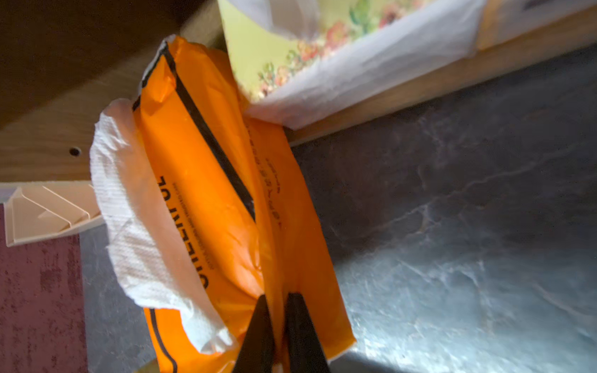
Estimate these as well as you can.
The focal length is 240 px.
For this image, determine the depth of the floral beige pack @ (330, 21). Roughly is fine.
Close to 76 mm.
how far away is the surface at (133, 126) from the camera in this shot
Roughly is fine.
Roughly 114 mm.
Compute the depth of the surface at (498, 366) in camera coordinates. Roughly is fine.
Its depth is about 121 mm.
